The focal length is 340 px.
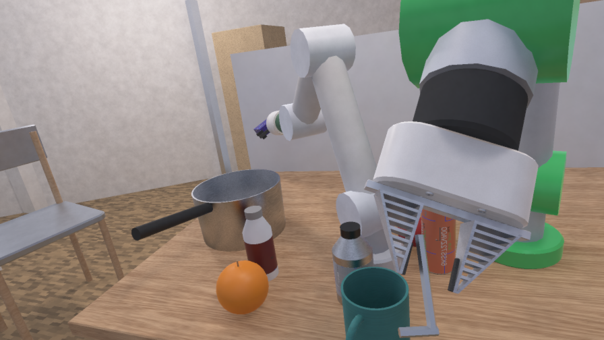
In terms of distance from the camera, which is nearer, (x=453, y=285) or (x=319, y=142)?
(x=453, y=285)

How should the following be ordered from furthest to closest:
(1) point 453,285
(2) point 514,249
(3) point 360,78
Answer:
(3) point 360,78 → (2) point 514,249 → (1) point 453,285

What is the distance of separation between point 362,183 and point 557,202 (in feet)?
0.937

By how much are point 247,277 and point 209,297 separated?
4.86 inches

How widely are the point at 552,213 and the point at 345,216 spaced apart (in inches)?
12.48

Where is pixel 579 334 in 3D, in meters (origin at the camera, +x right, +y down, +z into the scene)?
(0.347, 0.206, 0.425)

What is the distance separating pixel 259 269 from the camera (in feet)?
1.751

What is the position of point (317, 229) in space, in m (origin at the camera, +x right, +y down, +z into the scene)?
(0.034, 0.133, 0.766)

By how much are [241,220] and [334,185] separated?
37.6 centimetres

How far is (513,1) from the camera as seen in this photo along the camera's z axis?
0.223 m

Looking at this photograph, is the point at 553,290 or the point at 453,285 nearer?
the point at 453,285

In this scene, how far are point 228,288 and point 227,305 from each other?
0.027m

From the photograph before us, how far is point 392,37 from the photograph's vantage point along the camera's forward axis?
3.059ft

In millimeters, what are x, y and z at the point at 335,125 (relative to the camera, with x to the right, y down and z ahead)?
(57, -76, 578)

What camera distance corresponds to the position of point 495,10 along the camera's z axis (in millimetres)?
230

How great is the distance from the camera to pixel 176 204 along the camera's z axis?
271.7cm

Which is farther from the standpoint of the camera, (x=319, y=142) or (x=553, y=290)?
(x=319, y=142)

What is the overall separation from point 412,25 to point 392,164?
0.118 m

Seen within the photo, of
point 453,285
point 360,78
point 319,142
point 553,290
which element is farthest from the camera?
point 319,142

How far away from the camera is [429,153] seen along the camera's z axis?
0.222 meters

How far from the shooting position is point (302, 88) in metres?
0.671

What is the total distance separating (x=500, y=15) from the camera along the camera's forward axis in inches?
9.00

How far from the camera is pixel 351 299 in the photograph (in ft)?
1.567
